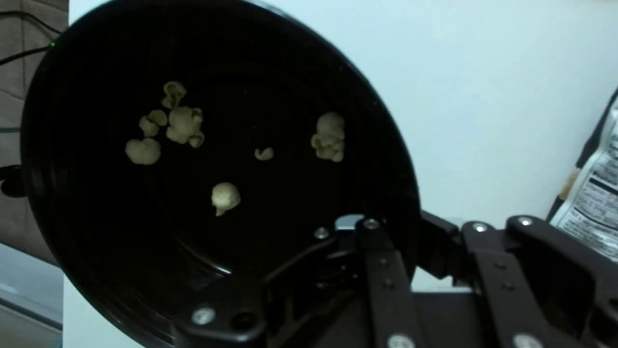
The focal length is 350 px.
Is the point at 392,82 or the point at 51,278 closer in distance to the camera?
the point at 392,82

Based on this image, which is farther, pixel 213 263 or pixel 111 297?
pixel 213 263

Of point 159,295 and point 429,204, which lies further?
point 429,204

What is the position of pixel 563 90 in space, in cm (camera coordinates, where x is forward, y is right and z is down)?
(18.6, 13.2, -4.5)

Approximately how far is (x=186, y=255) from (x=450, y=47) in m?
0.190

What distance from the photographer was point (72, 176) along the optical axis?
0.588 feet

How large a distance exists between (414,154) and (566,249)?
109mm

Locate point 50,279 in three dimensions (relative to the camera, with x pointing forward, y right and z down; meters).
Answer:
(1.371, -1.006, 0.401)

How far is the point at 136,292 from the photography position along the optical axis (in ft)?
0.637

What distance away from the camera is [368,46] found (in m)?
0.194

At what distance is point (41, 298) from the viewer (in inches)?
54.79

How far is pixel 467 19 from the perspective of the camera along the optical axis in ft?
0.604

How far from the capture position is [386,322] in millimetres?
76

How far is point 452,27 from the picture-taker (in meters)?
0.187

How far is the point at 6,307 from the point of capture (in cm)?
140.4

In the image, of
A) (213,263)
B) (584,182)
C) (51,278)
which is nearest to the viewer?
(584,182)

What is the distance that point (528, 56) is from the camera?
0.184 metres

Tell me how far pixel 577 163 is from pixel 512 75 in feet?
0.187

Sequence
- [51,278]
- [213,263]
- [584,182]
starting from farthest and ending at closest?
1. [51,278]
2. [213,263]
3. [584,182]

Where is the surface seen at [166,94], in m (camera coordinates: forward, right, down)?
(0.179, -0.073, -0.041)

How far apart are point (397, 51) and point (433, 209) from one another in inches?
3.82

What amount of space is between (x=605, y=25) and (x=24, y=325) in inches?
68.45

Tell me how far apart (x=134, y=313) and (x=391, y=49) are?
19.8 cm
